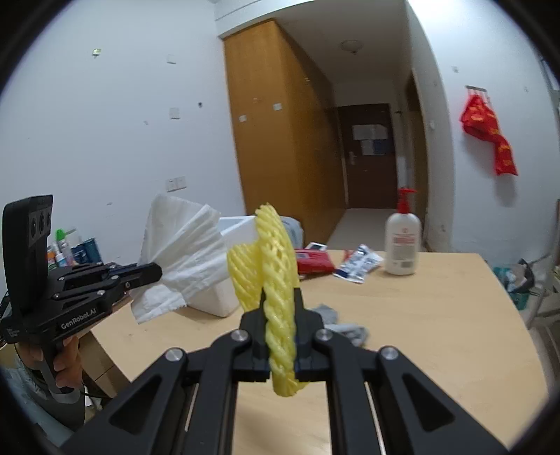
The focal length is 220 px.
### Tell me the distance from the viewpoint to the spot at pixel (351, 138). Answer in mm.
3616 millimeters

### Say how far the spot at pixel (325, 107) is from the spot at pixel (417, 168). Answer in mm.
1594 millimeters

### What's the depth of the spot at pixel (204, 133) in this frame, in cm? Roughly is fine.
152 centimeters

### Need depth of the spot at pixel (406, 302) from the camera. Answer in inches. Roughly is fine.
14 inches

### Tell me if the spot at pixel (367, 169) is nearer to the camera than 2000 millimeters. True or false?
false

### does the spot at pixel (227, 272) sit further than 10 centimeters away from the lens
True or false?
true

